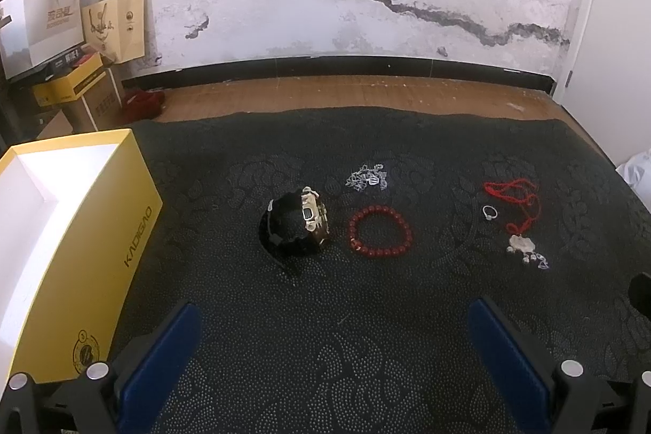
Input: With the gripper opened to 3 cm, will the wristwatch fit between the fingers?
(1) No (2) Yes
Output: (1)
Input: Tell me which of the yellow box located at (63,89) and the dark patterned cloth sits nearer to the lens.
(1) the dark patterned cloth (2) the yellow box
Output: (1)
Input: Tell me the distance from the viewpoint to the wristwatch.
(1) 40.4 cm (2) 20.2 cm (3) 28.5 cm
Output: (3)
